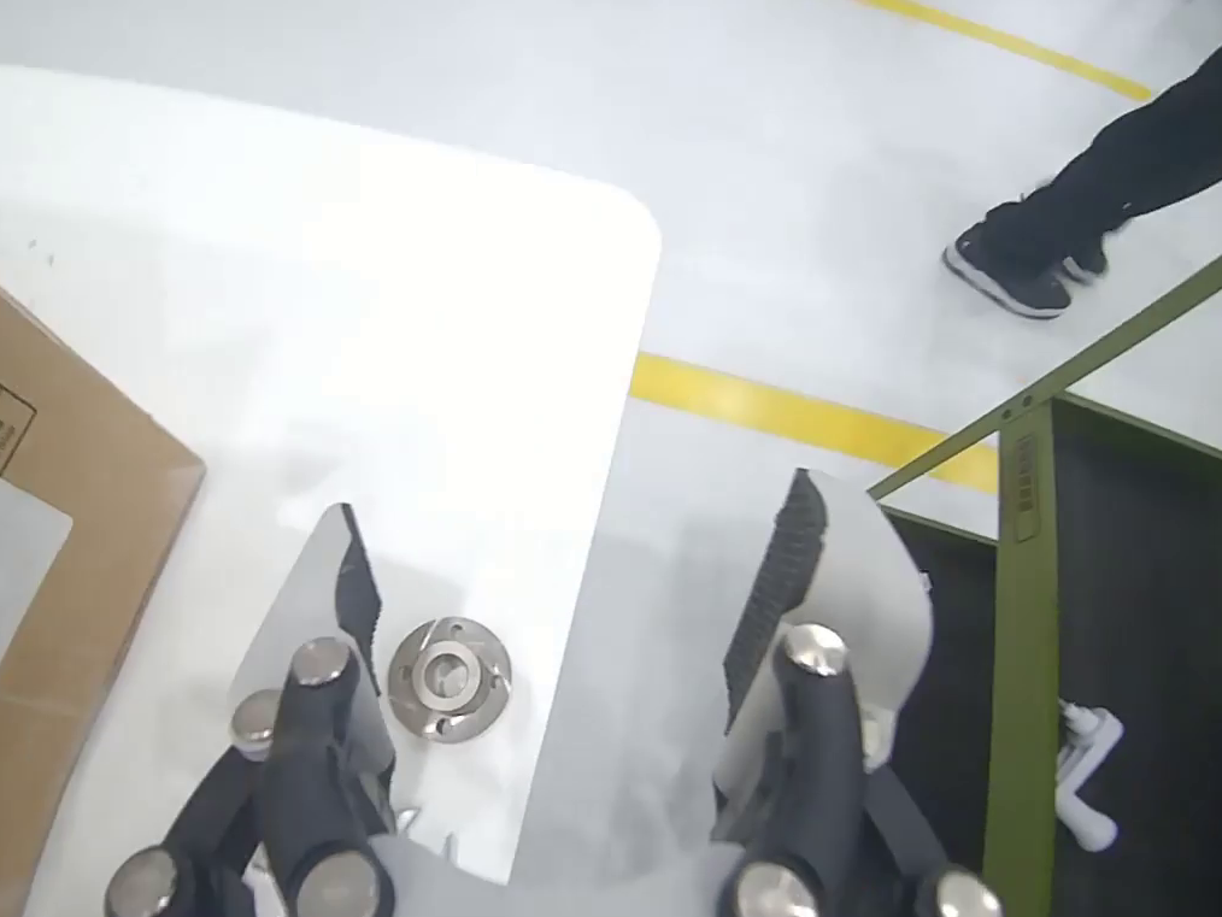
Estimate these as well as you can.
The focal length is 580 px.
Measured from the camera, the green-framed cart is 0.506 meters away.
The picture puts the small round metal flange at a depth of 0.256 meters.
The real-world width of the small round metal flange is close to 0.056 meters.
